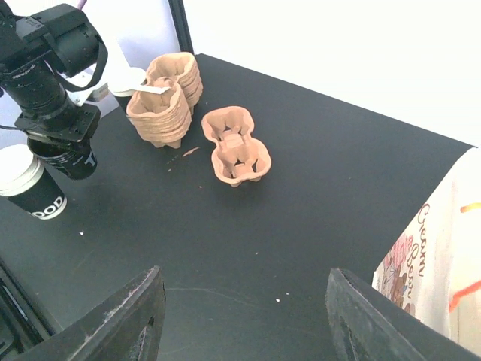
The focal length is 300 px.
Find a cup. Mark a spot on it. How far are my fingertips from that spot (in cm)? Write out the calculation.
Where the fingertips would meet: pixel (246, 283), depth ≈ 9.6 cm
Cup: pixel (77, 163), depth ≈ 52.2 cm
Ahead = object depth − fingertip depth = 52.2 − 9.6 = 42.6 cm
Right of the fingertips ≈ -28.8 cm
Down from the fingertips ≈ -6.5 cm
Straight-line distance = √(ahead² + right² + down²) = √(42.6² + (-28.8)² + (-6.5)²) = 51.8 cm
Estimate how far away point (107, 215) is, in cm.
55.4
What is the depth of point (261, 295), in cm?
43.5
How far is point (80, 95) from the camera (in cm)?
44.8
